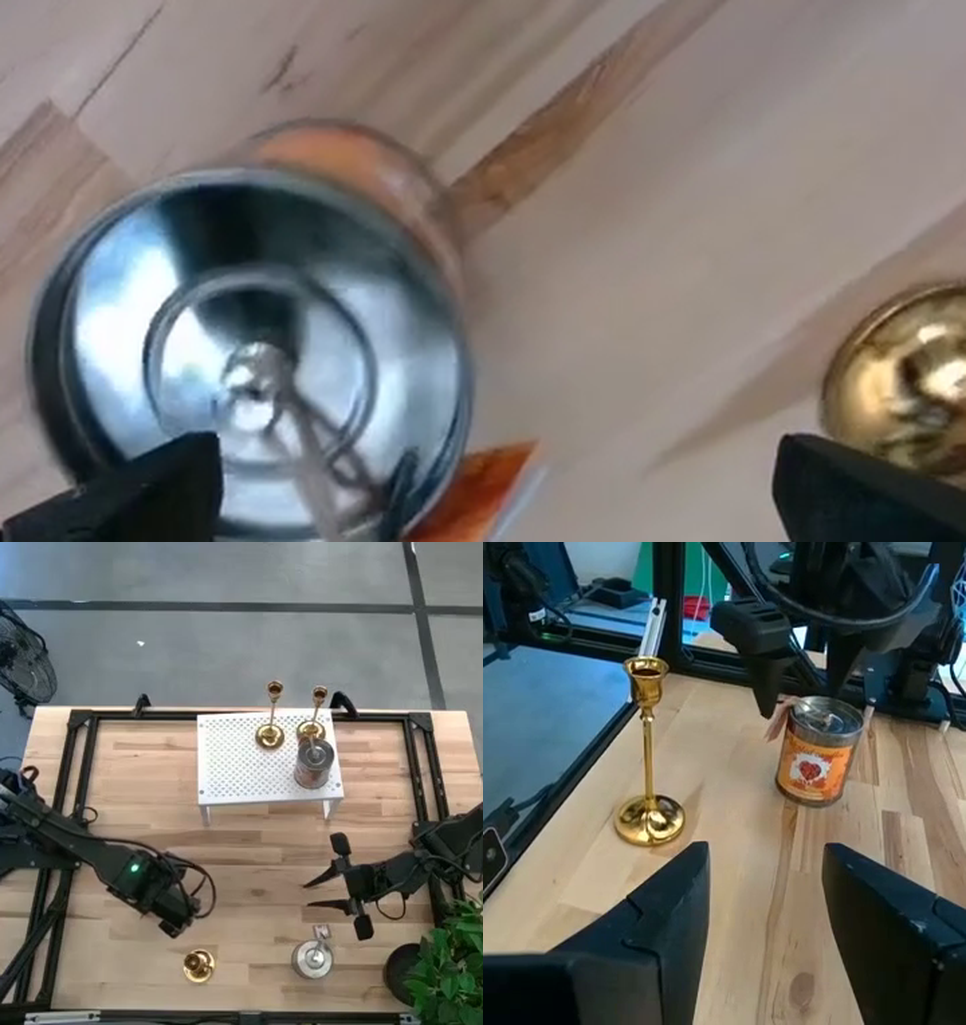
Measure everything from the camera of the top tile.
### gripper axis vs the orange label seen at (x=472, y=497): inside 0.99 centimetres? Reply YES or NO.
NO

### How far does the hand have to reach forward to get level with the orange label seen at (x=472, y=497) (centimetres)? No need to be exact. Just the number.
3

